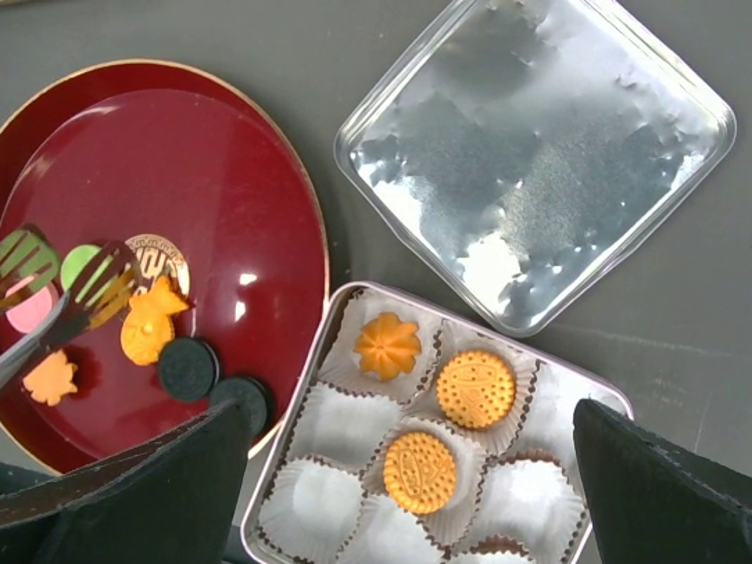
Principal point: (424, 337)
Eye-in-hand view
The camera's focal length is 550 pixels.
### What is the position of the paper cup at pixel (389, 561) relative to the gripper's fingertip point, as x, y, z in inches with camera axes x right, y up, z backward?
-0.7, -4.9, -7.8

